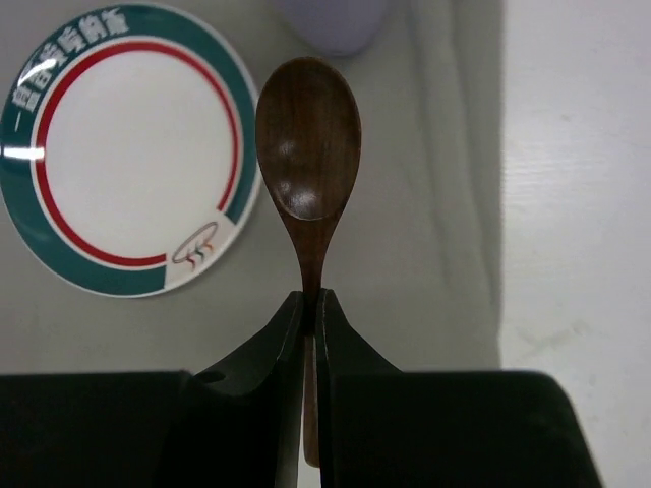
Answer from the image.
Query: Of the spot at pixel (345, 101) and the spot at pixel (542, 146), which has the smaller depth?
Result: That would be the spot at pixel (345, 101).
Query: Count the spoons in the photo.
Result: One spoon.
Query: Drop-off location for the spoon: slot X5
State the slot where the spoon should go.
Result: The spoon should go in slot X5.
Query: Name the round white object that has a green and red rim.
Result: It is a plate.
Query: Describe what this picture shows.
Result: A black gripper holds a dark wooden spoon above a pale surface with a greyish cloth, next to a white plate with a green and red rim and a partly visible purple object.
